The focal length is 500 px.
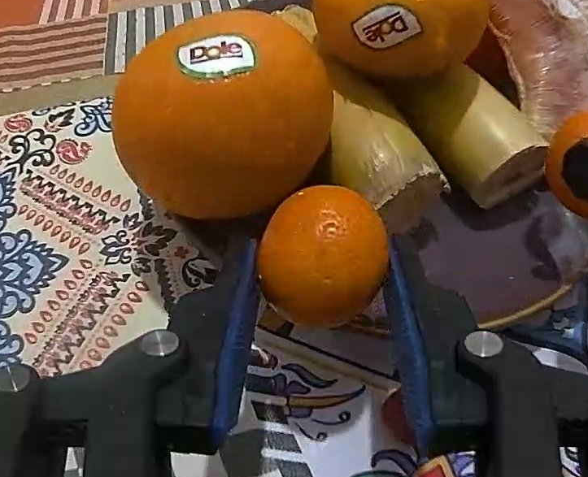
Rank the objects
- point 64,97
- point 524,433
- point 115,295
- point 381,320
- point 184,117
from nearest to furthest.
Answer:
point 524,433 < point 184,117 < point 381,320 < point 115,295 < point 64,97

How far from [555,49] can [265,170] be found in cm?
13.5

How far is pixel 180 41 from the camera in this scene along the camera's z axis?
0.126m

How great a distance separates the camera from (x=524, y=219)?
17.9 centimetres

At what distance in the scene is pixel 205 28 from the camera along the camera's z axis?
0.128 meters

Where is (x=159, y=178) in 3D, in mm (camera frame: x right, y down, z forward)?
(-37, -16, 134)

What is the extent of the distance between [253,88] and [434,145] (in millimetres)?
83

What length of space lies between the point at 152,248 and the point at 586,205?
0.494 ft

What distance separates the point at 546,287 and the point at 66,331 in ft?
0.532

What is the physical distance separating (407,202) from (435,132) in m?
0.037

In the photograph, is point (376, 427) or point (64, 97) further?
point (64, 97)

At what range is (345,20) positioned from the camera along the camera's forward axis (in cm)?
14.8

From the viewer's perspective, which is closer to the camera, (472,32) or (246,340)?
(246,340)

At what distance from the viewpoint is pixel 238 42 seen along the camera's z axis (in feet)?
0.402

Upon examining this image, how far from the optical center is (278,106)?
12.6 cm

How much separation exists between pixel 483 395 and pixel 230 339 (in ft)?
0.147

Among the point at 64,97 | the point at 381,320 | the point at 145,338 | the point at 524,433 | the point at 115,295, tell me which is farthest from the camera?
the point at 64,97

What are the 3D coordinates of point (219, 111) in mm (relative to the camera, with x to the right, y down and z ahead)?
(-19, -31, 121)

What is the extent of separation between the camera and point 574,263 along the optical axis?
15.3cm

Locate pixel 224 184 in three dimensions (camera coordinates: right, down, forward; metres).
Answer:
(-0.019, -0.014, 0.133)

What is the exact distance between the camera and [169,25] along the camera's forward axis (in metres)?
0.556

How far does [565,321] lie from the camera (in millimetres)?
167
